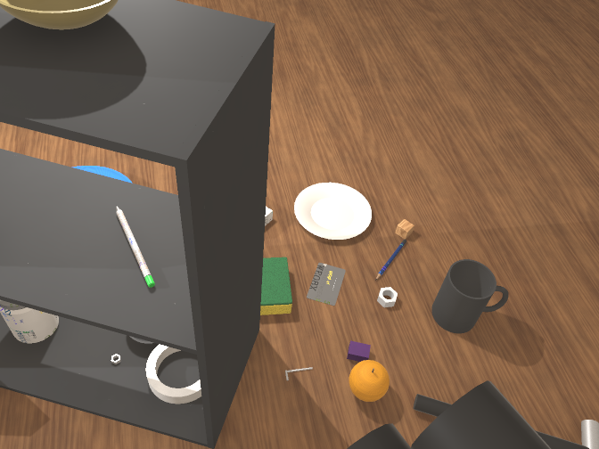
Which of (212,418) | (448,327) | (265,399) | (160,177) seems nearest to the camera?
(212,418)

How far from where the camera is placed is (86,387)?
0.853m

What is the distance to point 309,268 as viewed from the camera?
3.428ft

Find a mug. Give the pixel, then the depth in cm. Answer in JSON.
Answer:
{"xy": [461, 306], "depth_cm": 91.5}

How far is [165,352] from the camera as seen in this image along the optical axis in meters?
0.882

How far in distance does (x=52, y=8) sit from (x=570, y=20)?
1832 mm

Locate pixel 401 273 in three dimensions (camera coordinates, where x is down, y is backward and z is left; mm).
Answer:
(94, -1054, -197)

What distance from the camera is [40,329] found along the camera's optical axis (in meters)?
0.872

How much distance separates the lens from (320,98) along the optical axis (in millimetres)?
1407

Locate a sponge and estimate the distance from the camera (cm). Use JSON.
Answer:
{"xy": [275, 287], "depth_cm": 96.7}

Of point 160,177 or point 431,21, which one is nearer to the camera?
point 160,177

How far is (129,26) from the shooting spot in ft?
1.654

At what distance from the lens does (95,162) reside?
118.6 cm

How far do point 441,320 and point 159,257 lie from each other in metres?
0.528

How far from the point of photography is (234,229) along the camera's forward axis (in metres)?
0.587

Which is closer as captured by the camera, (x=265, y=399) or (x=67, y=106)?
(x=67, y=106)

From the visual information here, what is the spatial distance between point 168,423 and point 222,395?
12.0cm

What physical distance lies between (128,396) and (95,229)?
0.292 meters

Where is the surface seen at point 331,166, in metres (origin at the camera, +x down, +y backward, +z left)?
(-0.131, -1.241, -0.072)

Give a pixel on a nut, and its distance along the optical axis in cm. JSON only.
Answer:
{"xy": [389, 293], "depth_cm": 101.0}

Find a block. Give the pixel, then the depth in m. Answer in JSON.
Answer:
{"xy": [405, 229], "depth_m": 1.096}
